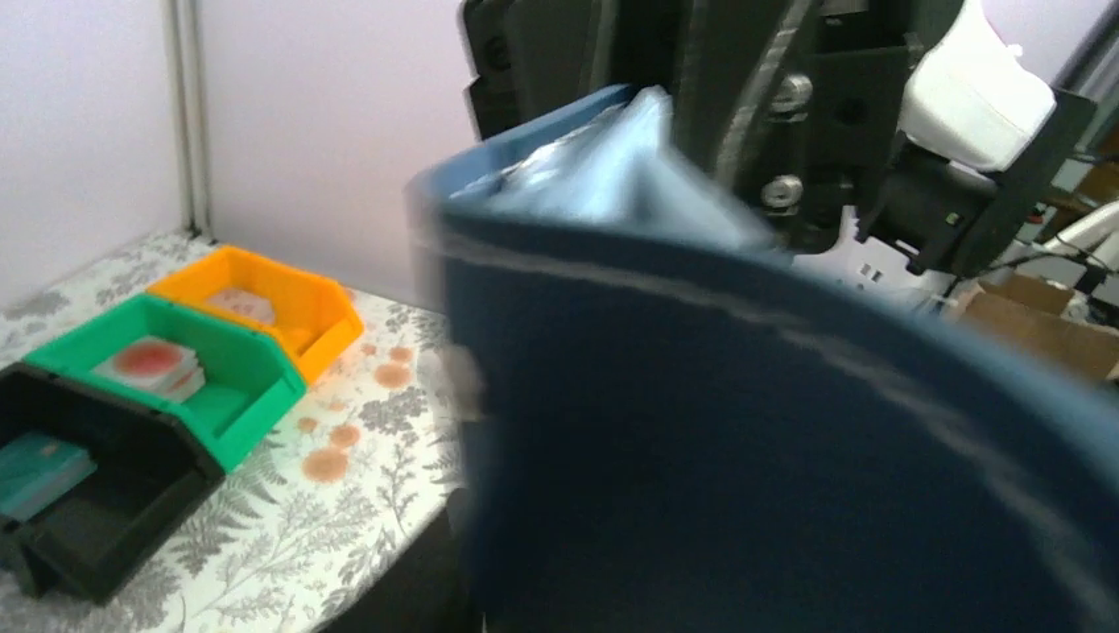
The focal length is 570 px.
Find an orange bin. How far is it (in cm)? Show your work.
Location: (316, 323)
Edge pixels: (199, 262), (346, 346)
Size in pixels = √((346 − 199)² + (346 − 262)²) = 169 px
Actual size ≈ 18.4 cm
Depth = focal length × actual size / size in pixels = 570 × 18.4 / 169 = 62.1 cm
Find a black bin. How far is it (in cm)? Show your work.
Location: (157, 458)
Edge pixels: (112, 394), (112, 598)
Size in pixels = 598 − 394 = 204 px
Actual size ≈ 15.2 cm
Depth = focal length × actual size / size in pixels = 570 × 15.2 / 204 = 42.5 cm
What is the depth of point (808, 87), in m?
0.118
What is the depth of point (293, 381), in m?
0.567
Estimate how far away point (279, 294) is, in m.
0.669
